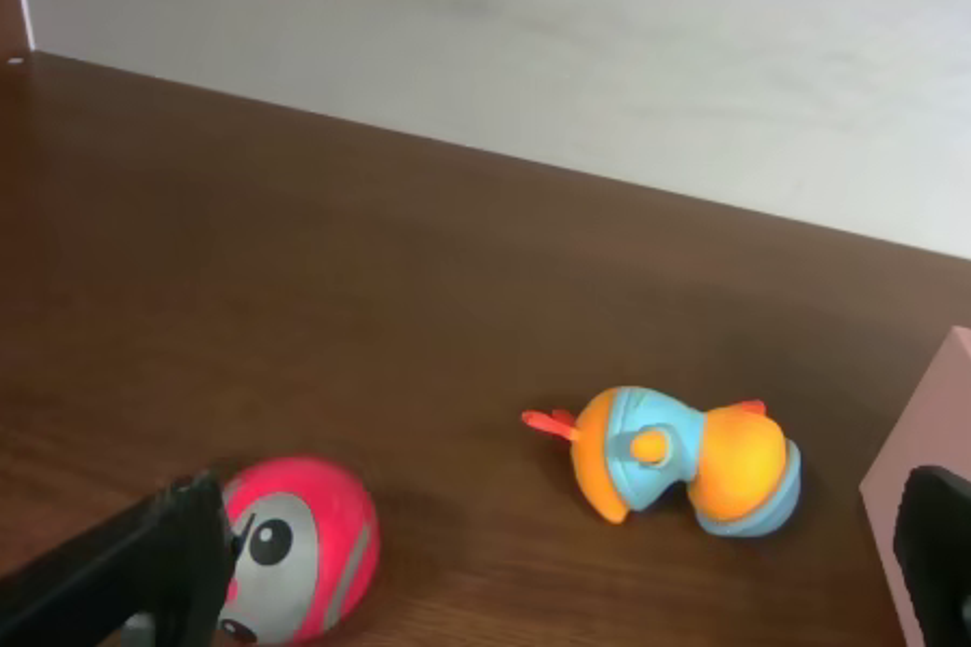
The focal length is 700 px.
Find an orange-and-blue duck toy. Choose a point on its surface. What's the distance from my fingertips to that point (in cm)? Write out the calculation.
Where the fingertips would meet: at (564, 507), depth ≈ 9.5 cm
Orange-and-blue duck toy: at (648, 443), depth ≈ 28.2 cm
Forward = object depth − fingertip depth = 28.2 − 9.5 = 18.7 cm
Right of the fingertips ≈ 3.2 cm
Down from the fingertips ≈ 4.0 cm
Straight-line distance = √(forward² + right² + down²) = √(18.7² + 3.2² + 4.0²) = 19.4 cm
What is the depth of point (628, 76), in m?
0.580
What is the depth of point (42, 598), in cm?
6.3
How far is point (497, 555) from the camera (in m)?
0.280
